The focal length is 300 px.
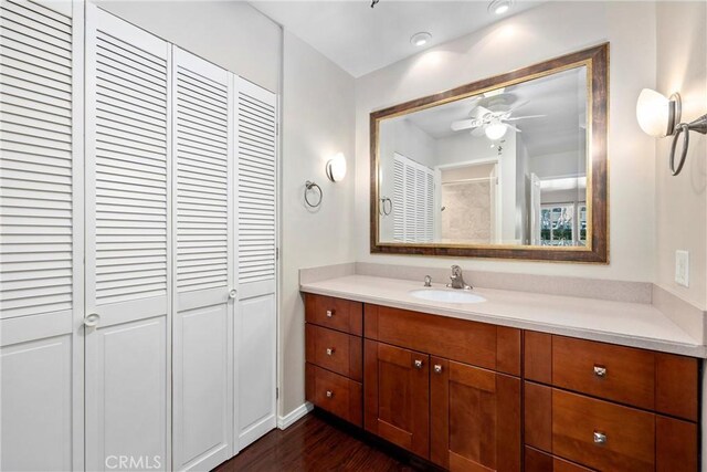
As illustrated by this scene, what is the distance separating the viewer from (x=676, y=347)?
0.99 meters

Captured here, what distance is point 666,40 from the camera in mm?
1326

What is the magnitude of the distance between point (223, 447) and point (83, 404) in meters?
0.77

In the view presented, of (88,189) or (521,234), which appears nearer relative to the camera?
(88,189)

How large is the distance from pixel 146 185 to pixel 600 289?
7.61ft

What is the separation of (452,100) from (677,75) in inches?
43.3

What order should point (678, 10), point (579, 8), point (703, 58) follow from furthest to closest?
point (579, 8) > point (678, 10) > point (703, 58)

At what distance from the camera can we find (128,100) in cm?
129

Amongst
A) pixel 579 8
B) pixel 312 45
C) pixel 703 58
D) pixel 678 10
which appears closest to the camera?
pixel 703 58

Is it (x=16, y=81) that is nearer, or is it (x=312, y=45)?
(x=16, y=81)

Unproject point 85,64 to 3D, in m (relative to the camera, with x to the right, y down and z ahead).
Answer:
(-1.05, -0.67, 1.16)

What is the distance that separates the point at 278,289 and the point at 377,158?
130 centimetres

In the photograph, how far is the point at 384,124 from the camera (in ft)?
7.96

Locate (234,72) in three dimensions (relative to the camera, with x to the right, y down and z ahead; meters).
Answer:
(-0.68, -0.94, 1.70)

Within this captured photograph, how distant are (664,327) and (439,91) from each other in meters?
1.80

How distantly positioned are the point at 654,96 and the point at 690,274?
2.29 ft

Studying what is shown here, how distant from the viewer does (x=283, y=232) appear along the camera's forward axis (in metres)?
1.95

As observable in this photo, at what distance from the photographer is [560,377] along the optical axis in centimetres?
119

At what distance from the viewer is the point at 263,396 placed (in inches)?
73.0

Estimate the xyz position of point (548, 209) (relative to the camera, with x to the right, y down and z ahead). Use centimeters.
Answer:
(113, -15, 172)

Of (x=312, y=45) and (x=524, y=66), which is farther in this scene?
(x=312, y=45)

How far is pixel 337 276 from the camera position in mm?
2363

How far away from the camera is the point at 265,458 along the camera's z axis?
5.51ft
